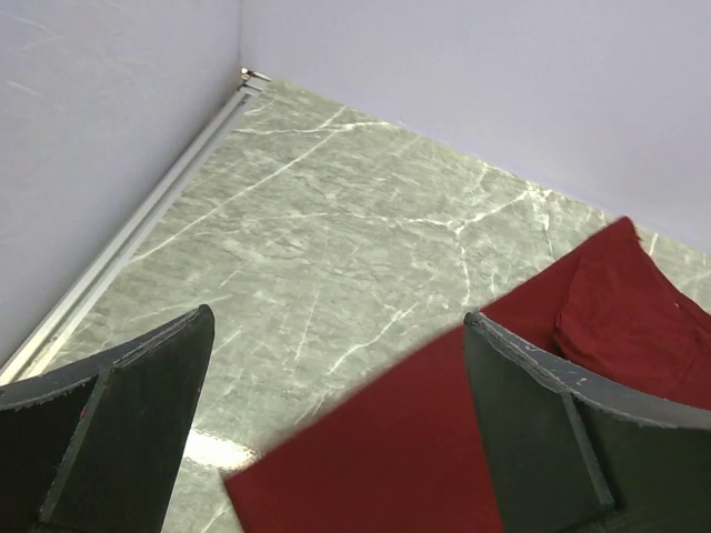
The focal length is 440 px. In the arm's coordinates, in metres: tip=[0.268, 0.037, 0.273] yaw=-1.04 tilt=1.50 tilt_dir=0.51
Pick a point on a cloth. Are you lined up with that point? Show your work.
Cloth: pixel (393, 461)
Spot straight below the gripper: (268, 467)
Offset right in the picture ≈ 0.108 m
Offset up in the picture ≈ 0.012 m
Picture right, in the arm's axes = (cos(yaw), sin(yaw)) = (cos(-1.04), sin(-1.04)) = (0.506, -0.862)
Picture up, in the arm's axes = (-sin(yaw), cos(yaw)) = (0.862, 0.506)
Move = offset right * picture right + offset up * picture up = 0.108 * (0.506, -0.862) + 0.012 * (0.862, 0.506) = (0.065, -0.087) m
Target = tip + move = (0.268, 0.037) + (0.065, -0.087) = (0.333, -0.050) m
Distance to move = sqrt(0.065^2 + (-0.087)^2) = 0.109 m
Lined up (within 0.02 m)? 0.109 >= 0.02, so no
